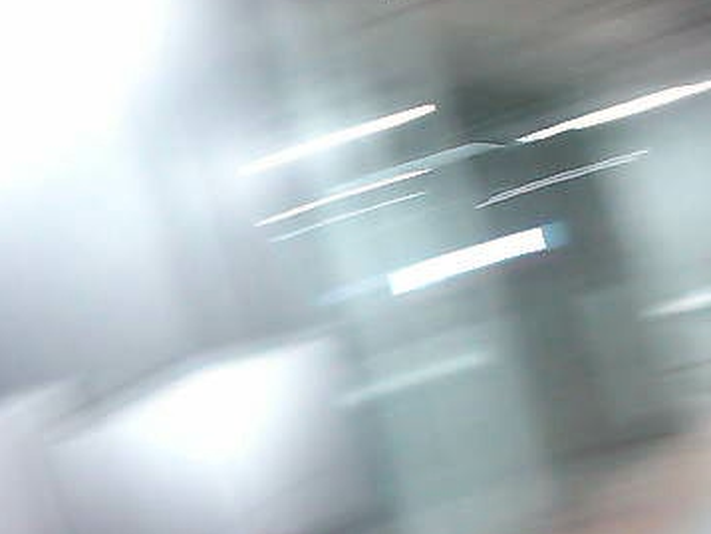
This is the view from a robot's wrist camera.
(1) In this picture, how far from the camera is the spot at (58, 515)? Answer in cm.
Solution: approximately 31.2 centimetres
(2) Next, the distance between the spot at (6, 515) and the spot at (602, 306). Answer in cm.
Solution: approximately 243.0 centimetres
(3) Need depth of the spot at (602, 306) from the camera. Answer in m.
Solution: approximately 2.584 metres
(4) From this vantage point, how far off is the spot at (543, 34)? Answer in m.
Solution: approximately 2.839 metres
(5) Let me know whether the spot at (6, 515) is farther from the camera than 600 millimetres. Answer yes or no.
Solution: no
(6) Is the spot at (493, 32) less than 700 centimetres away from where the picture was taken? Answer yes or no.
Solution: yes
